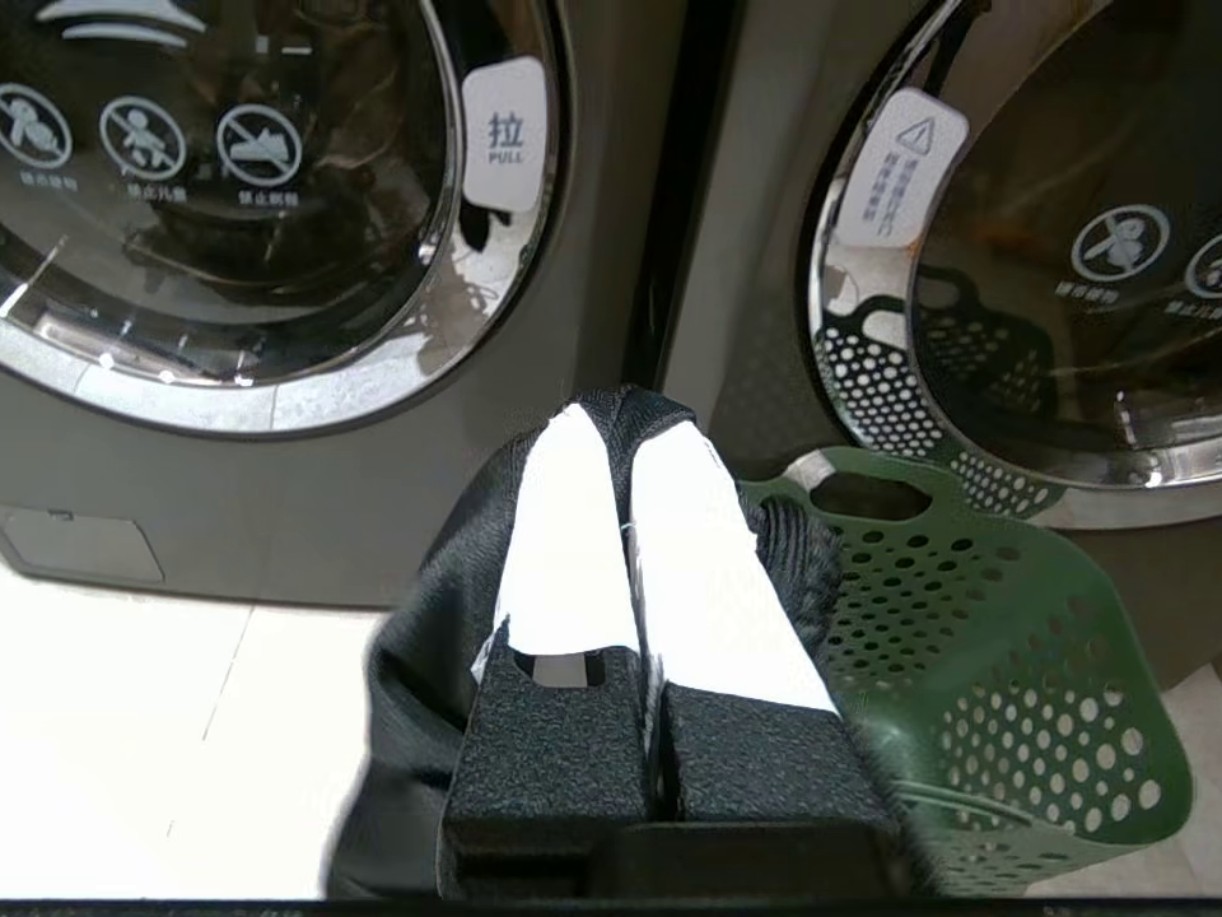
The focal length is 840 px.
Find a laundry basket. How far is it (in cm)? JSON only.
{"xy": [987, 670], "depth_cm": 77.8}
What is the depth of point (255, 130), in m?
0.532
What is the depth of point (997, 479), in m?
0.660
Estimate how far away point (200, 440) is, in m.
0.725
